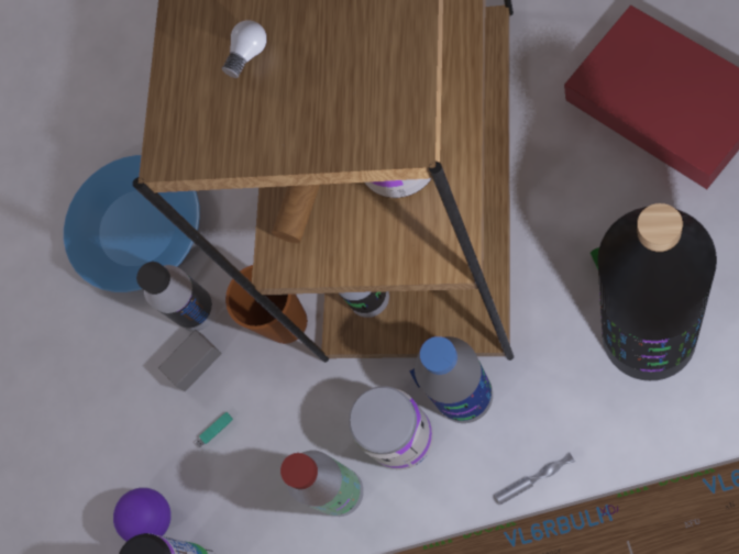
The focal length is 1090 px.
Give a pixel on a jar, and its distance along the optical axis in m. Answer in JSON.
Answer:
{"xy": [390, 428], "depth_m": 0.983}

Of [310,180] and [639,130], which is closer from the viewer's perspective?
[310,180]

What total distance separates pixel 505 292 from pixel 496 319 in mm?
147

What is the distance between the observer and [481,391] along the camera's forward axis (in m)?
1.00

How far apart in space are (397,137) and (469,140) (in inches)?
9.81

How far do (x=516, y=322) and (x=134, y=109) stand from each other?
51.2 centimetres

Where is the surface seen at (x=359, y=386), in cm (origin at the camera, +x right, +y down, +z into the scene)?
(-1.1, 11.0, 110.3)

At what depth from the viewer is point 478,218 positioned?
2.855 ft

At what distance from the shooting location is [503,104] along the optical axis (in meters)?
1.15

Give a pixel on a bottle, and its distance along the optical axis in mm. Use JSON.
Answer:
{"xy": [654, 289], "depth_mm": 810}

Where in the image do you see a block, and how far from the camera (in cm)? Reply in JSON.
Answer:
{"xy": [189, 361], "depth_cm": 112.1}

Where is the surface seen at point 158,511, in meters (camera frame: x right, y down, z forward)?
(-0.205, 0.229, 1.062)

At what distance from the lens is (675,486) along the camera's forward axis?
1.81m

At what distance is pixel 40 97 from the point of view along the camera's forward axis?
129.7 centimetres

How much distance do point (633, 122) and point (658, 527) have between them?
92.6cm

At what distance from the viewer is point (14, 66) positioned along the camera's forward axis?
4.327 ft

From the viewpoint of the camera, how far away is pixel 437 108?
657mm

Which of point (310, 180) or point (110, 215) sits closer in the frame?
point (310, 180)

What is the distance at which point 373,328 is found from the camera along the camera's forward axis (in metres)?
1.10
